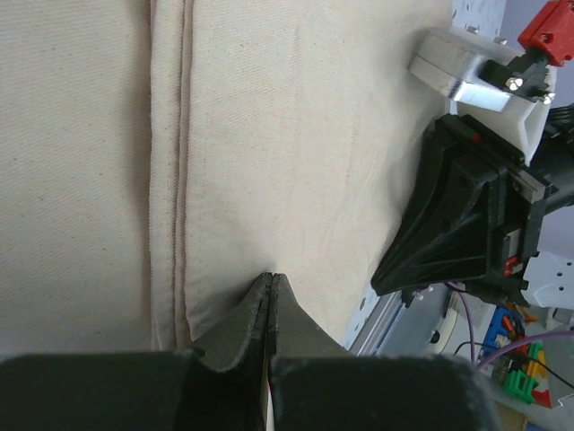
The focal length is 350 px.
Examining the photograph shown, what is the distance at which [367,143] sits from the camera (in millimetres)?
189

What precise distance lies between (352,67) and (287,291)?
108mm

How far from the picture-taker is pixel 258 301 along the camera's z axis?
108 mm

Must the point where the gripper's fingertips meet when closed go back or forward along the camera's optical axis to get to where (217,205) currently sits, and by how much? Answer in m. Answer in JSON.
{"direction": "back", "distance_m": 0.033}

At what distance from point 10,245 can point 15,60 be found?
0.041 meters

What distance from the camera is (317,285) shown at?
20.0cm

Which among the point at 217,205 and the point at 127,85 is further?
the point at 217,205

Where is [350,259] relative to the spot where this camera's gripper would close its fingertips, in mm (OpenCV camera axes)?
(45, 1, 74)

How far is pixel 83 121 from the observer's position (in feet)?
0.277

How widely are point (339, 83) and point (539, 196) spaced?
12.2 cm

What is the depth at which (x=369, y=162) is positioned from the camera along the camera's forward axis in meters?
0.197

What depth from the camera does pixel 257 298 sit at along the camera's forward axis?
11.0cm

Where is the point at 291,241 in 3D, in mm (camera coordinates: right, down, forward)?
(0, 11, 165)

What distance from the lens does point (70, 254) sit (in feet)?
0.300

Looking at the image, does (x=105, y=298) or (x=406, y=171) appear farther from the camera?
(x=406, y=171)

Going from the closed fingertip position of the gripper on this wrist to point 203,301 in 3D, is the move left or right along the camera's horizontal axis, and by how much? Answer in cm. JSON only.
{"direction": "left", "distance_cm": 2.3}

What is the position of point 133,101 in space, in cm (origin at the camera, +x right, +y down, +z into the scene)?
(-4.2, -3.0, 9.1)

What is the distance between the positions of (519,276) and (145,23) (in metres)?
0.520

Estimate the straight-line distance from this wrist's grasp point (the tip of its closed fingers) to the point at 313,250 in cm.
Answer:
4.2

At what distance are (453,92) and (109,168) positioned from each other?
149 millimetres

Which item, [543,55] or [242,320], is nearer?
[242,320]

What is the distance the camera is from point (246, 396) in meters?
0.056

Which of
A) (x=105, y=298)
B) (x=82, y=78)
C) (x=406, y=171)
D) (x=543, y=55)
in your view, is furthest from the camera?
(x=406, y=171)

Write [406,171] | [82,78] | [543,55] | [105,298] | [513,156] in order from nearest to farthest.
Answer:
[82,78], [105,298], [543,55], [513,156], [406,171]

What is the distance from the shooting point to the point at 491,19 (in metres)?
0.465

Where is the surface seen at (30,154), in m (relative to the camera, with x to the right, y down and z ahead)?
(-0.060, -0.014, 0.079)

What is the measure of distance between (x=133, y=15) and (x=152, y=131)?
0.091 feet
